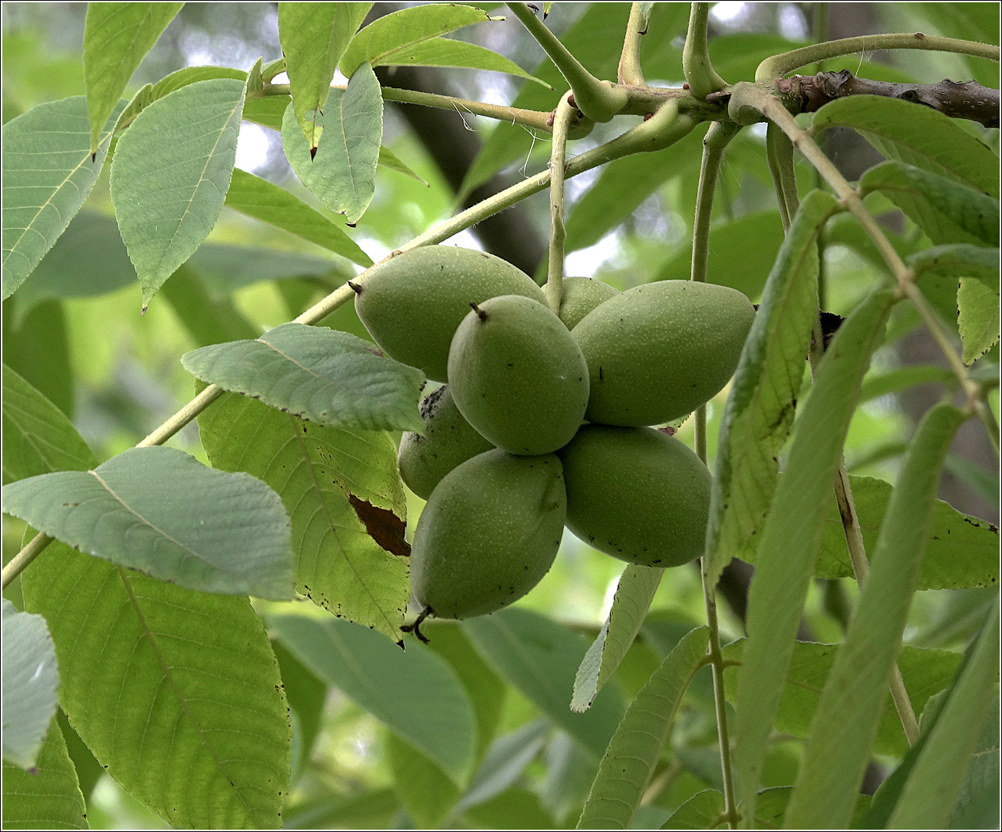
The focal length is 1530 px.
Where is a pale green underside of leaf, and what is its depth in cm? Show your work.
Pixel: (796, 534)
Opposite edges: (740, 795), (873, 294)
Apparent span = sqrt((873 - 740)^2 + (795 - 294)^2) = 518 px
Actual span ≈ 11.3 cm
Distance = focal length * actual span / apparent span = 1530 * 11.3 / 518 = 33.4 cm
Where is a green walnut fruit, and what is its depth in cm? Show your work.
Pixel: (433, 300)
Opposite edges: (367, 327), (515, 268)
Apparent span = sqrt((515 - 367)^2 + (327 - 268)^2) = 159 px
Actual span ≈ 4.3 cm
Distance = focal length * actual span / apparent span = 1530 * 4.3 / 159 = 41.4 cm
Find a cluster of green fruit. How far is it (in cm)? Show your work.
Pixel: (548, 418)
Opposite edges: (401, 468), (740, 349)
Apparent span = sqrt((740 - 401)^2 + (468 - 349)^2) = 359 px
Actual span ≈ 9.6 cm
Distance = focal length * actual span / apparent span = 1530 * 9.6 / 359 = 40.9 cm
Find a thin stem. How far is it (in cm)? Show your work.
Pixel: (558, 205)
Opposite edges: (554, 313), (568, 90)
Apparent span = sqrt((568 - 554)^2 + (313 - 90)^2) = 223 px
Actual span ≈ 6.3 cm
Distance = focal length * actual span / apparent span = 1530 * 6.3 / 223 = 43.2 cm
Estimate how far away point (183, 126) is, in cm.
44.1
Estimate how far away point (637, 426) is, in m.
0.420
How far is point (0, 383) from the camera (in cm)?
54.1
